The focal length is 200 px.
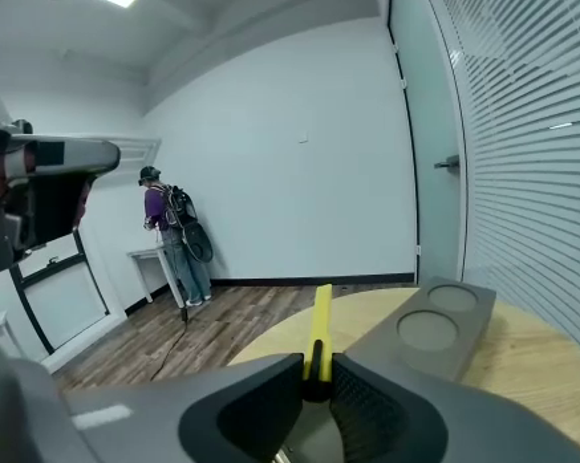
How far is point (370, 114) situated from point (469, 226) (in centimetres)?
130.5

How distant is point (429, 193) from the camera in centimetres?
115.1

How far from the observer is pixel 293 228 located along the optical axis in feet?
6.567

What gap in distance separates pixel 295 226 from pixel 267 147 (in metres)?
0.805

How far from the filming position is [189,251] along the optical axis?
2.019m

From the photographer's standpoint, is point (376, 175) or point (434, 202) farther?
point (376, 175)

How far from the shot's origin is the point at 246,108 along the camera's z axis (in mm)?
1880

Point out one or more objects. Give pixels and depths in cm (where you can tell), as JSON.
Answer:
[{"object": "box", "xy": [429, 325], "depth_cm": 21.0}, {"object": "knife", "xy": [321, 319]}, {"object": "person", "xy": [165, 239], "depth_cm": 195.8}]

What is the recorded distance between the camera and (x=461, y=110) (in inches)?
21.13

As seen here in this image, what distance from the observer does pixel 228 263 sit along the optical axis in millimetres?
2403

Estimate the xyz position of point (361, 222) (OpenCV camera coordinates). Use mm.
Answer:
(648, -94, 1750)

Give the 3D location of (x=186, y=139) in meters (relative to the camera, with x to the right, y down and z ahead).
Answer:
(-1.231, -1.090, 2.220)

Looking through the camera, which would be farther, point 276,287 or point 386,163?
point 276,287

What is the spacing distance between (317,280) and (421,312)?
184.0 centimetres

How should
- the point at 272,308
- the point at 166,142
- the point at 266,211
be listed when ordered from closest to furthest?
the point at 272,308
the point at 266,211
the point at 166,142

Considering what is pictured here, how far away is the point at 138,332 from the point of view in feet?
5.606

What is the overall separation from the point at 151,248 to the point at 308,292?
1.720 metres

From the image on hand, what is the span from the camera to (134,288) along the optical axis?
7.552ft
